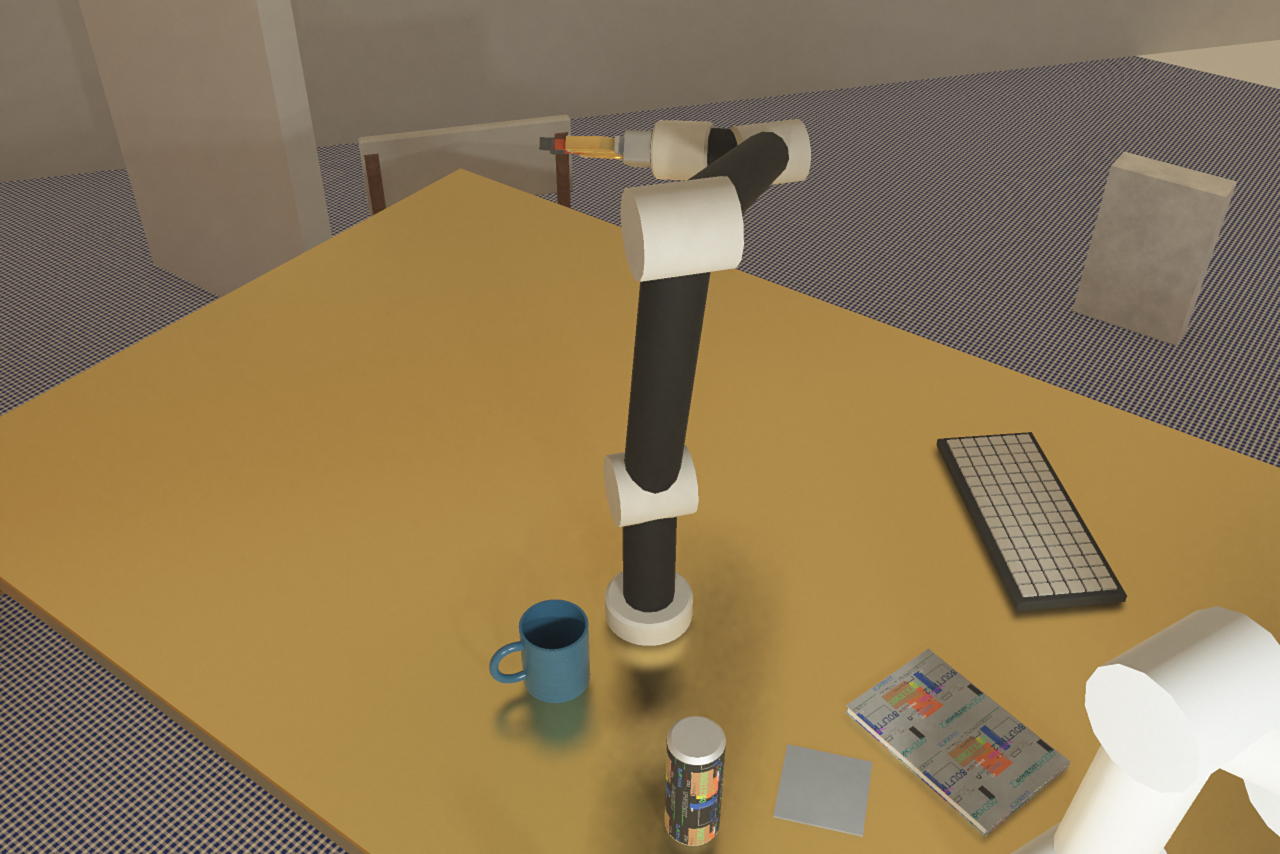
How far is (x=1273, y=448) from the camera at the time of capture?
2.97 meters

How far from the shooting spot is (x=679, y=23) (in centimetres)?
432.7

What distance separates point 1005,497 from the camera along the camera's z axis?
1518 millimetres

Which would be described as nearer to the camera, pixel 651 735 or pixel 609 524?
pixel 651 735

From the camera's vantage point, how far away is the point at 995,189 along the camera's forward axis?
401.8 cm

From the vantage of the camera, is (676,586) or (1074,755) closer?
(1074,755)

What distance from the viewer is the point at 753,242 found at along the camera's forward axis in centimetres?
374.3

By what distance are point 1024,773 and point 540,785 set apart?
480mm

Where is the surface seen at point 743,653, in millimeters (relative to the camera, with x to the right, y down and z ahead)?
(114, 249, 1339)

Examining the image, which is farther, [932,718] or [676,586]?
[676,586]

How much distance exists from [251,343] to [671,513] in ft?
2.80

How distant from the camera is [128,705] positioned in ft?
7.71

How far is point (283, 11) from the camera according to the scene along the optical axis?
2777 mm

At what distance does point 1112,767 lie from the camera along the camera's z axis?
854 millimetres

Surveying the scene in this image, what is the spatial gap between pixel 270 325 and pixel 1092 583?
3.984 feet

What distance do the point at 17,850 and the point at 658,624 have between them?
144.0 cm

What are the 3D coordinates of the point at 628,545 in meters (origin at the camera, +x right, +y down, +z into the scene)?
(-0.012, 0.126, 1.291)
